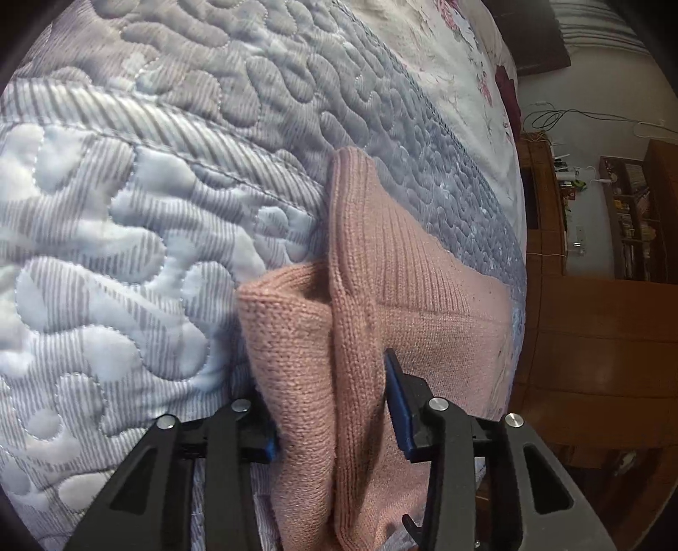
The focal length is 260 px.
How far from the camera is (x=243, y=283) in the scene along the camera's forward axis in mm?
86

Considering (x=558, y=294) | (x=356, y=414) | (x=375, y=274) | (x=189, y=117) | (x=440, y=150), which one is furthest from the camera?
(x=558, y=294)

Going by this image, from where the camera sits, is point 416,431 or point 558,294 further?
point 558,294

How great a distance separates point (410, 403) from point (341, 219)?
0.08 meters

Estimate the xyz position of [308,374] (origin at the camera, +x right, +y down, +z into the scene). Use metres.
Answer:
(-0.010, 0.027, 0.077)

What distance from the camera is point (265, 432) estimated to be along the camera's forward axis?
67 millimetres

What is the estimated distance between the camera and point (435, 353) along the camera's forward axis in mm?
153

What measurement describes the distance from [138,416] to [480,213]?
39.3 cm

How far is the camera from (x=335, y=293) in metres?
0.10

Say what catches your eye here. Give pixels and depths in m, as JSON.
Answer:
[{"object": "grey-and-white striped quilt", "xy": [127, 237], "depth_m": 0.052}, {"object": "dusty-pink knit sweater", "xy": [407, 305], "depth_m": 0.136}]

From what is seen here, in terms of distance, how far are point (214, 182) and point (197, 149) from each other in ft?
0.04

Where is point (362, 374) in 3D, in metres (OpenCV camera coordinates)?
(0.008, 0.031, 0.091)

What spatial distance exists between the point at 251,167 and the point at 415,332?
4.51 inches

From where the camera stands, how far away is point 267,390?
73 mm

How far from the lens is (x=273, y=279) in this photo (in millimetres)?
87

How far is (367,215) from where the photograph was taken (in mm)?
119

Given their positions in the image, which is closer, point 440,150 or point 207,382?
point 207,382

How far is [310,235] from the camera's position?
11.5cm
